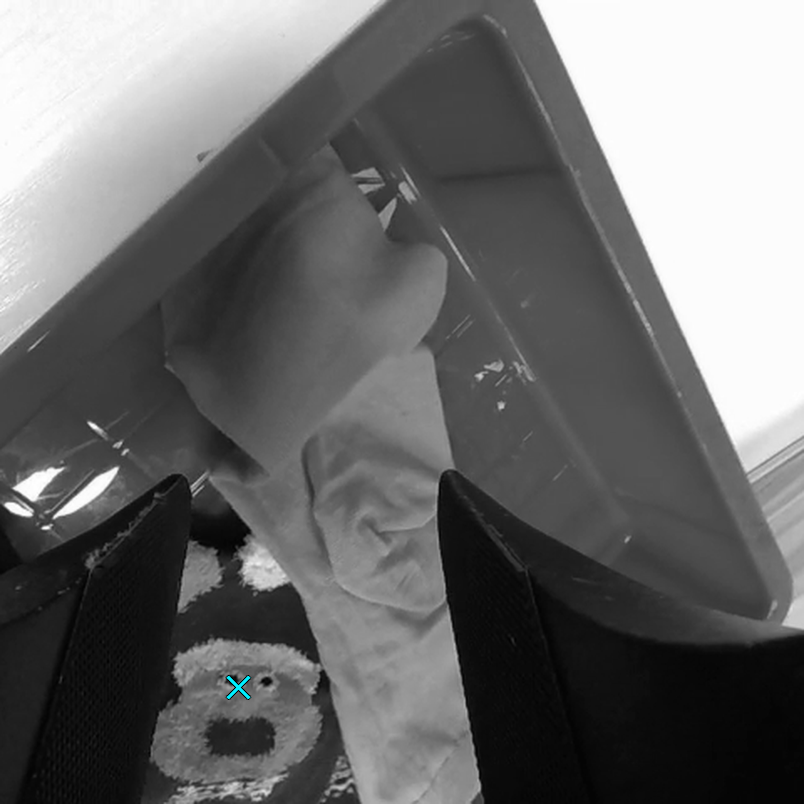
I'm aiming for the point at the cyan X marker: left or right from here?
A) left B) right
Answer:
A
